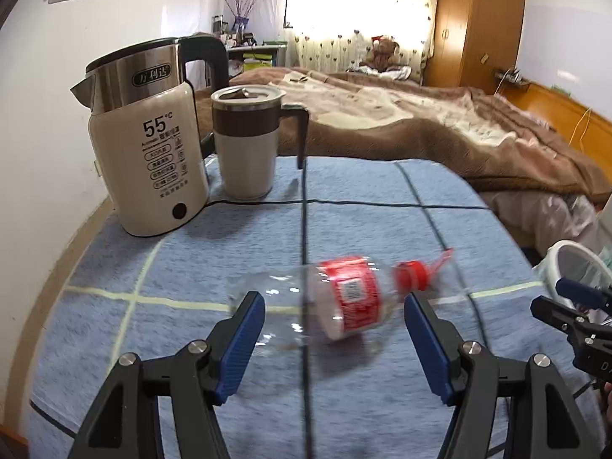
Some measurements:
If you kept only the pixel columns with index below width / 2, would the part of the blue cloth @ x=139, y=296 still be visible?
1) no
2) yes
2) yes

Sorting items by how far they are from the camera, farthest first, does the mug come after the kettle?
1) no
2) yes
1) no

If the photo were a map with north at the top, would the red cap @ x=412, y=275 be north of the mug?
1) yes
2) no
2) no

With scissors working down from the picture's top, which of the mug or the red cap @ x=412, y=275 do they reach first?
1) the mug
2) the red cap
1) the mug

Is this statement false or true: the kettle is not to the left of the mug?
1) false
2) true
1) false

